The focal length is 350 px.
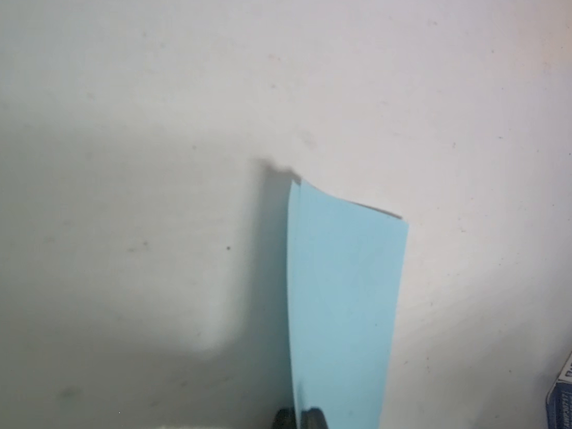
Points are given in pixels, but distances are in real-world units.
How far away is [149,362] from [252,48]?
7.2 cm

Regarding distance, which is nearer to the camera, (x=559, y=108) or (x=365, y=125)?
(x=365, y=125)

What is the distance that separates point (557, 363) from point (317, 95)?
0.291 m

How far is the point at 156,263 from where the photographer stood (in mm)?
75

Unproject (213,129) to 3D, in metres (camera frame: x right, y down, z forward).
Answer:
(-0.016, -0.018, 0.081)

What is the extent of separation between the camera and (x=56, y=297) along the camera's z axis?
6.5 centimetres

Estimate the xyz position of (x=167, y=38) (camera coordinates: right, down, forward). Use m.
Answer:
(-0.024, -0.034, 0.075)

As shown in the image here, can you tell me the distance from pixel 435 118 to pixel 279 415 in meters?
0.115

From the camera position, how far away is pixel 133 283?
0.073 meters

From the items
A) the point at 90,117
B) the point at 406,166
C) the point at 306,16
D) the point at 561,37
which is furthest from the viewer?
the point at 561,37

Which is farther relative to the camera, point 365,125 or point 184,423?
point 365,125

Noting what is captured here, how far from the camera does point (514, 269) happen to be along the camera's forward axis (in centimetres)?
19.3

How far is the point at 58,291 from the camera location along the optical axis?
0.065 metres

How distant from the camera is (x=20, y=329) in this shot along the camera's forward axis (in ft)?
0.204

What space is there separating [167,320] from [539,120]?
238 millimetres

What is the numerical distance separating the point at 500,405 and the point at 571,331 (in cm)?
14.5

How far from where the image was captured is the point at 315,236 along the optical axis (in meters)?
0.099

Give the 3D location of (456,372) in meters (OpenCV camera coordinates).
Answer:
(0.079, 0.069, 0.155)

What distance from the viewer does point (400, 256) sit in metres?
0.124

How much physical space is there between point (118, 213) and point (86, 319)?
0.020 meters

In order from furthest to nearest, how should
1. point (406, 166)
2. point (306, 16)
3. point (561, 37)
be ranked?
point (561, 37) → point (406, 166) → point (306, 16)

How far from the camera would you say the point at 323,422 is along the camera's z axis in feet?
0.276

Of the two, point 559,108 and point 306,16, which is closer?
point 306,16
